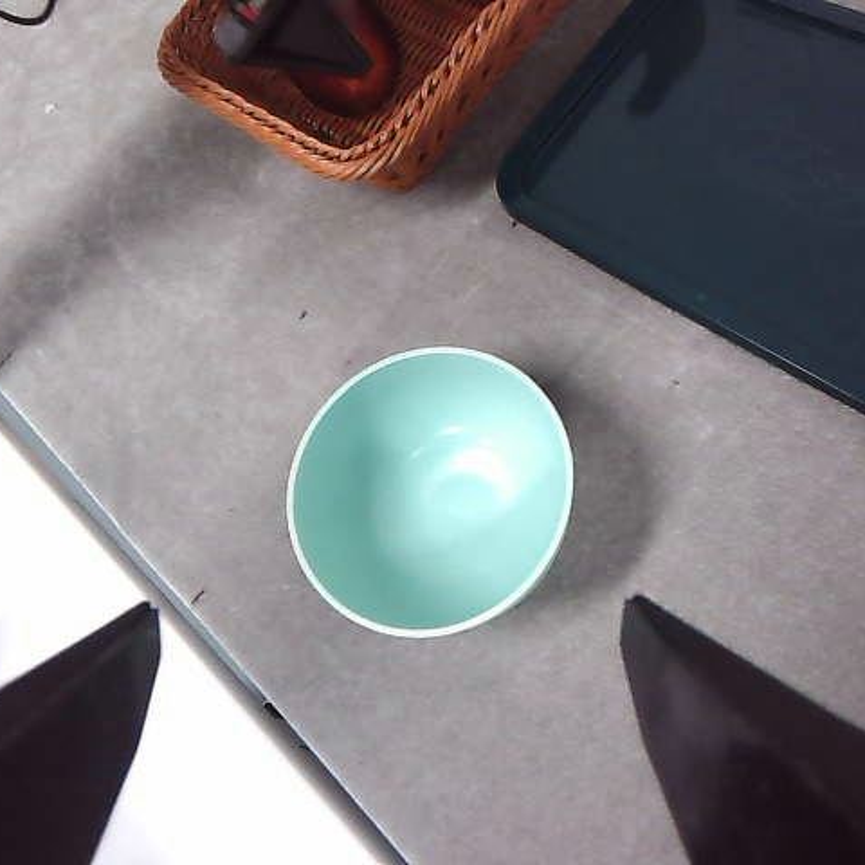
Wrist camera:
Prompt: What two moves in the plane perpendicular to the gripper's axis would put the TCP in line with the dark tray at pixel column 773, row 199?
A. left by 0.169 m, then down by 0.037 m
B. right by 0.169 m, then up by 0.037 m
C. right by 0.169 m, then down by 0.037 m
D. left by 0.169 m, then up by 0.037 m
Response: B.

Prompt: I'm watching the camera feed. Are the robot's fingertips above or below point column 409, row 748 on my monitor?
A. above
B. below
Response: A.

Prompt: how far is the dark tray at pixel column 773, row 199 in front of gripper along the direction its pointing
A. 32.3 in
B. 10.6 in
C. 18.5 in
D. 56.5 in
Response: B.

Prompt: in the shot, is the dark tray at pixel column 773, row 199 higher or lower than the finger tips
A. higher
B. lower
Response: A.

